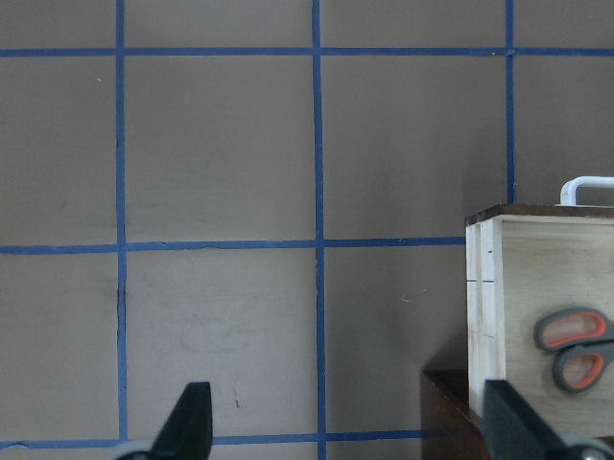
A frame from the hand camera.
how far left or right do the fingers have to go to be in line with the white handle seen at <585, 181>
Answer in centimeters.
right by 24.8 centimetres

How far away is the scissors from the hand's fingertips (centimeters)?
37.6 centimetres

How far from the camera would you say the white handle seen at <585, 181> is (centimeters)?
41.9 centimetres

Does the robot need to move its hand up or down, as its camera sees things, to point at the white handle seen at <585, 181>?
up

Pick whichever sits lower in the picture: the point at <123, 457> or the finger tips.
the point at <123, 457>

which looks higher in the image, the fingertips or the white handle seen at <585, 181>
the white handle seen at <585, 181>

